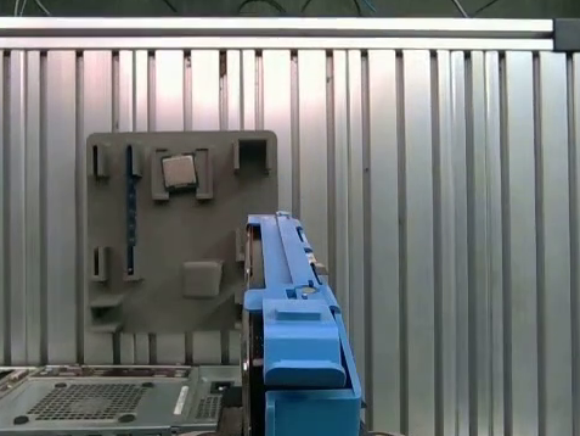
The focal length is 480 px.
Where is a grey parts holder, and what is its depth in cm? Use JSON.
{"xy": [174, 195], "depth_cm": 52.7}
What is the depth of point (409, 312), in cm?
54.1
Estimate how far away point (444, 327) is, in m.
0.543
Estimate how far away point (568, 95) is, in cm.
55.2
